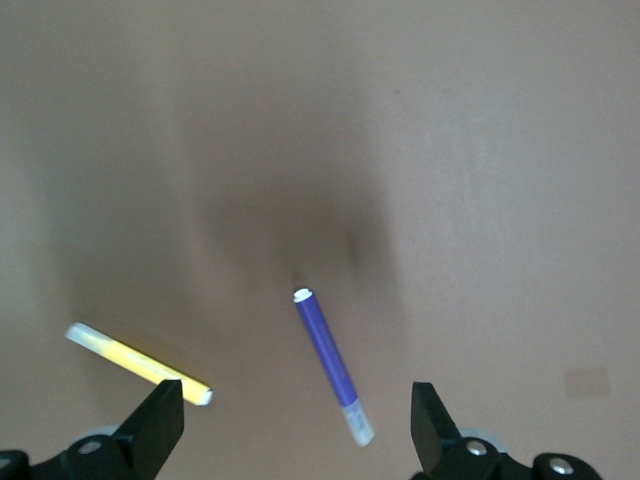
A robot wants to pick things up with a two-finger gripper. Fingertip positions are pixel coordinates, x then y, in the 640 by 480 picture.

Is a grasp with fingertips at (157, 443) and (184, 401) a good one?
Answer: No

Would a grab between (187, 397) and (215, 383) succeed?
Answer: Yes

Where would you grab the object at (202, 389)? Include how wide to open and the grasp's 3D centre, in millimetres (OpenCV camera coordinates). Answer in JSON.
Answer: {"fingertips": [[192, 406], [209, 375]], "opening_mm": 35, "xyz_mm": [-103, 124, 325]}

